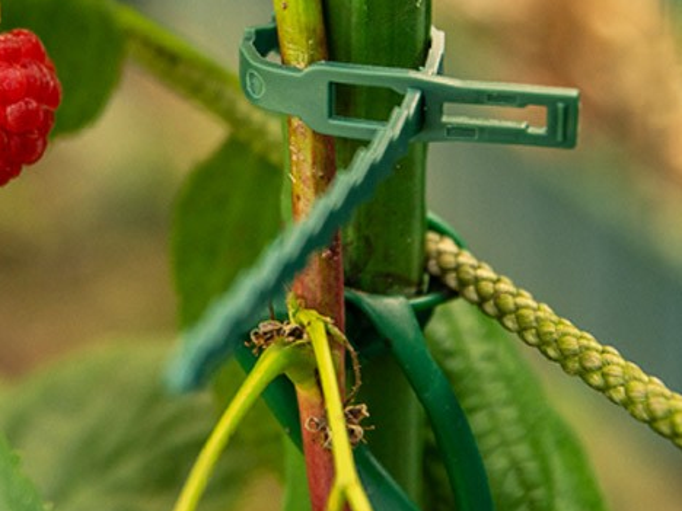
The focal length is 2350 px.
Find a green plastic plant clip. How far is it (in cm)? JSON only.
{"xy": [426, 80], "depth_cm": 25.2}
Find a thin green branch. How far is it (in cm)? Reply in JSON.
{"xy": [217, 447], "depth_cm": 24.8}
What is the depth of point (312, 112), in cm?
26.0
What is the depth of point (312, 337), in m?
0.26
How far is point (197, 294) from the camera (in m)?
0.40
